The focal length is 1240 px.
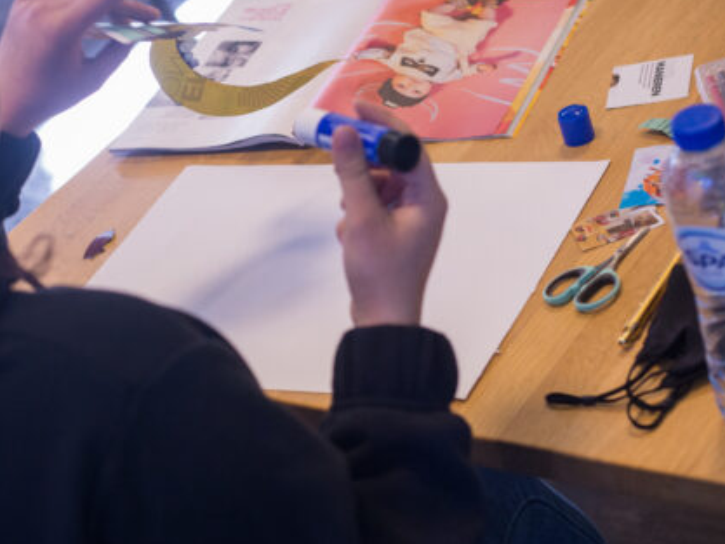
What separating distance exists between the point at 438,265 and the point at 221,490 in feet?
1.42

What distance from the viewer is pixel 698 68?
1161 millimetres

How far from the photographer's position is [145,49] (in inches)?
121

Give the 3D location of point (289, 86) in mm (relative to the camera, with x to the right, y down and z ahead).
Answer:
(-79, -200, 1332)

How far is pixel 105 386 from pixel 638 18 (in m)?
0.80

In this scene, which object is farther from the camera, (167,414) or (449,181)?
(449,181)

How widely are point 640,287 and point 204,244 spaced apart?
0.43 meters

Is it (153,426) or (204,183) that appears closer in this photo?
(153,426)

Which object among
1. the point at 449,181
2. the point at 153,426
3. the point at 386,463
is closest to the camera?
the point at 153,426

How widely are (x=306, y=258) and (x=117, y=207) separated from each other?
272 millimetres

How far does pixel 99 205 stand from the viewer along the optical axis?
130 centimetres

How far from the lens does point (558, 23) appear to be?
131 cm

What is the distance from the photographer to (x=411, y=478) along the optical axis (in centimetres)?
79

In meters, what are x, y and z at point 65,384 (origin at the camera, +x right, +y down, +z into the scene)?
(-0.17, 0.06, 0.68)

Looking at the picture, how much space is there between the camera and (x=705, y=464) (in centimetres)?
80

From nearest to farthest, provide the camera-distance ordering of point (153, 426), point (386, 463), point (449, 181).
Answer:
1. point (153, 426)
2. point (386, 463)
3. point (449, 181)

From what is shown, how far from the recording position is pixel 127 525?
664 millimetres

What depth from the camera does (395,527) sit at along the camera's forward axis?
773 millimetres

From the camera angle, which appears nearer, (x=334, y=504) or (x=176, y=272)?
(x=334, y=504)

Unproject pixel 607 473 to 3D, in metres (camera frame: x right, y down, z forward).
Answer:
(0.16, 0.13, 0.83)

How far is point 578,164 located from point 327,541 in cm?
53

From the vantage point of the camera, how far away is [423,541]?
775 millimetres

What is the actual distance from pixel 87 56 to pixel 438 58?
1.20 ft
